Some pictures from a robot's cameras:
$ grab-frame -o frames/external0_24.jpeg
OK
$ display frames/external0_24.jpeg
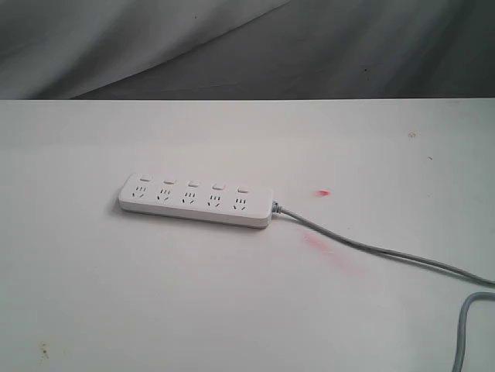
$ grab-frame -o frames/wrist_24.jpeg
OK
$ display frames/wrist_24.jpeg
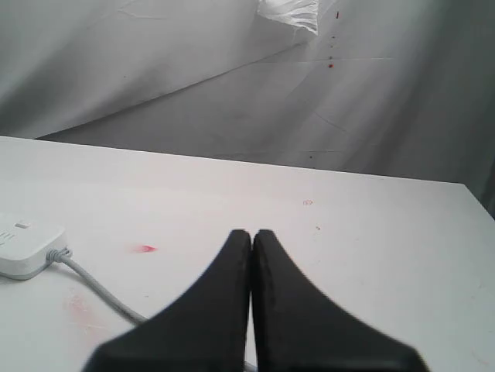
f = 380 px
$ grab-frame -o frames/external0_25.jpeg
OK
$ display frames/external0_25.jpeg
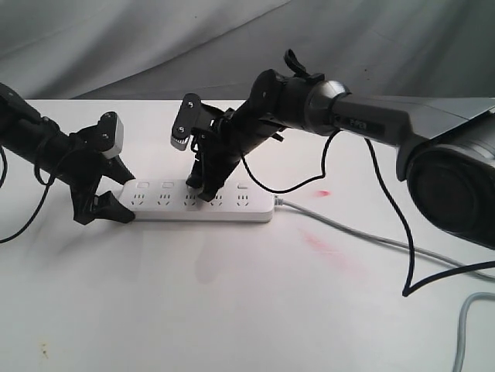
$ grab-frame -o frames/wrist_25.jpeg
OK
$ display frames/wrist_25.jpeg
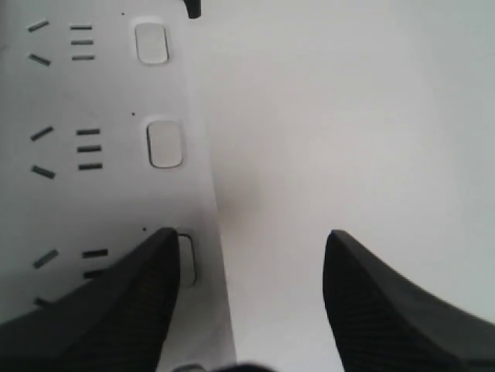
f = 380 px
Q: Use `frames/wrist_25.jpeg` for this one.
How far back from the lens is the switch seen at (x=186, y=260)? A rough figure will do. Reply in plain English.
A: Somewhere near 0.13 meters.
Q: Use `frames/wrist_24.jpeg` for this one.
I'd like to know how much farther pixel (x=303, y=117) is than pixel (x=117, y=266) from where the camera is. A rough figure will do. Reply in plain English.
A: Depth difference is 0.53 meters.
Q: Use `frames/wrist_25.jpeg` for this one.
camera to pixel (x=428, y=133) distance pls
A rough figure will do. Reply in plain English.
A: About 0.19 meters from the camera.
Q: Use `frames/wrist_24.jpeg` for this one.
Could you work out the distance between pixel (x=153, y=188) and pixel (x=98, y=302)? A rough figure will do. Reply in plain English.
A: My estimate is 0.24 meters.
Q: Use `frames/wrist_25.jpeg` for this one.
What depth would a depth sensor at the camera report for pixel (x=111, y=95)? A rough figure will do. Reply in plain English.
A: About 0.14 meters.
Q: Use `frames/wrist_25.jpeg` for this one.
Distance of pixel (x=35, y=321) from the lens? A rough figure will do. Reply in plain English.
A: Depth: 0.06 meters.
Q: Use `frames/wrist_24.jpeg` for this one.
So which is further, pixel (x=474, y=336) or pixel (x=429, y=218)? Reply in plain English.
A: That would be pixel (x=429, y=218).
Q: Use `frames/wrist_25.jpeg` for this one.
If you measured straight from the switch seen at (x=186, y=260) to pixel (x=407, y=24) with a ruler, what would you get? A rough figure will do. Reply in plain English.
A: It's about 0.17 meters.
